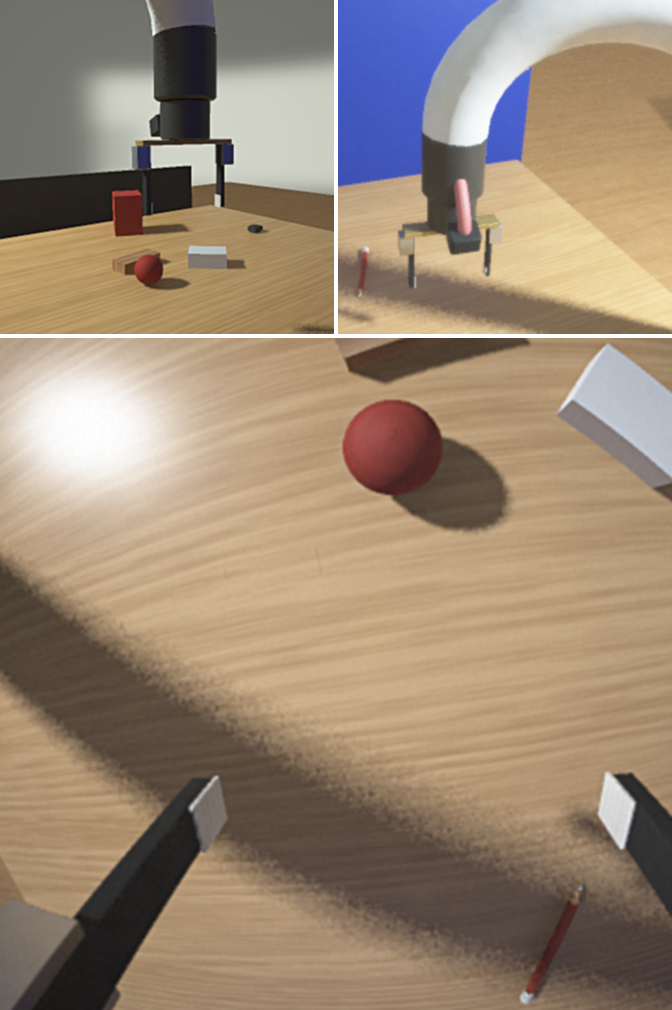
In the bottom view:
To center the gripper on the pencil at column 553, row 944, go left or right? right
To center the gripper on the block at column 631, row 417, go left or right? right
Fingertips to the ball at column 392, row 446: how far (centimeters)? about 13.0cm
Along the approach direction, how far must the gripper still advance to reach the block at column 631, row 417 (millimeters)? about 104mm
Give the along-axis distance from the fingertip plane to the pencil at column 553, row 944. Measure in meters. about 0.114m
